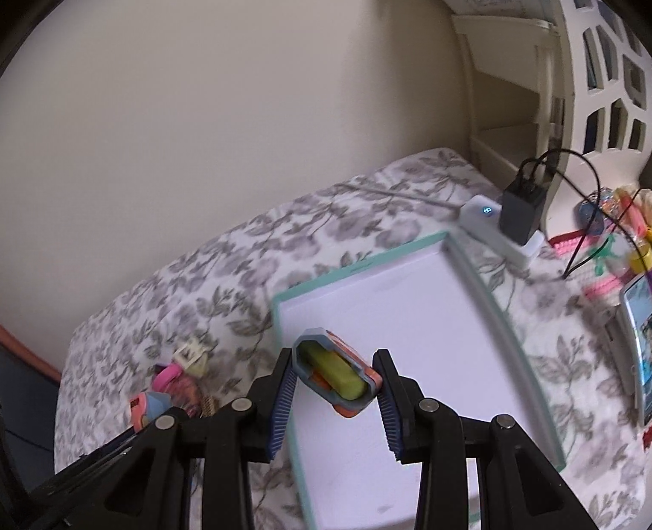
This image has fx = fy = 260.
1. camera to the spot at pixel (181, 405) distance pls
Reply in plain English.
The depth is 26 cm.
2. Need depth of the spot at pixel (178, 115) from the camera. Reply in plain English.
Roughly 35 cm from the viewpoint.
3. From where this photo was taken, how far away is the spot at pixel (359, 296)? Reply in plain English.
It's about 30 cm away.
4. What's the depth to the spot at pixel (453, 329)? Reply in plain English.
I'd estimate 24 cm.
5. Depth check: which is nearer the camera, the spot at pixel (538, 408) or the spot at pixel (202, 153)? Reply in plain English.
That's the spot at pixel (538, 408).
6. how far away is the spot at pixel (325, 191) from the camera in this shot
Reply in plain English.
46 cm.
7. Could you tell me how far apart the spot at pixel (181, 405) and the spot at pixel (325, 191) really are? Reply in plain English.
41 cm
